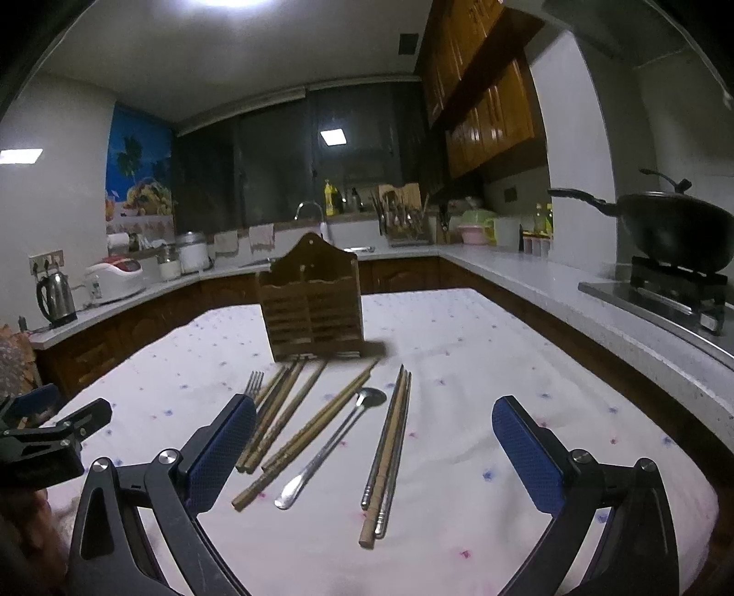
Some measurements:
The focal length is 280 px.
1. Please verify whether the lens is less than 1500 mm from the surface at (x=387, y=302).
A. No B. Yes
B.
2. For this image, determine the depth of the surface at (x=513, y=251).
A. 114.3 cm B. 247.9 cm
A.
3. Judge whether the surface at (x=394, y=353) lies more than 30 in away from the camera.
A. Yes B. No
B.
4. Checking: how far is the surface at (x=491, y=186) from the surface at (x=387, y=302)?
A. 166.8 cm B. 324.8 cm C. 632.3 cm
A.
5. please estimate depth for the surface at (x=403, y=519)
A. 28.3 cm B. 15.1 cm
B.
